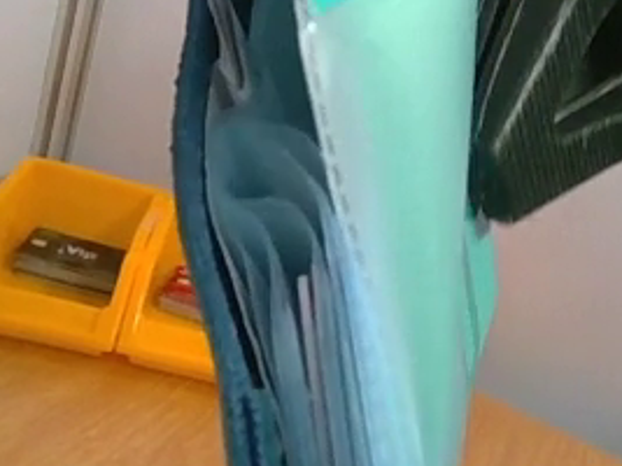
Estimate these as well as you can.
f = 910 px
Input: how far away is the spot at pixel <434, 159> from the camera in this shot
(in cm)
Output: Looks like 9.2 cm.
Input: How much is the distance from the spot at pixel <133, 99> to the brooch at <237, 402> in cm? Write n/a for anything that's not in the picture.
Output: n/a
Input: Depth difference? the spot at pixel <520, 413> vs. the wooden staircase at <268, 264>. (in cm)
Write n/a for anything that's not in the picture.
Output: n/a
Input: Work out how far the spot at pixel <54, 208> is from the camera's viewpoint. (in cm)
Output: Close to 79.1 cm.
Input: Point to the wallet. Write n/a for anything that's not in the picture.
Output: <231, 362>
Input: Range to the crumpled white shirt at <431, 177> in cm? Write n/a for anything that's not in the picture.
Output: n/a
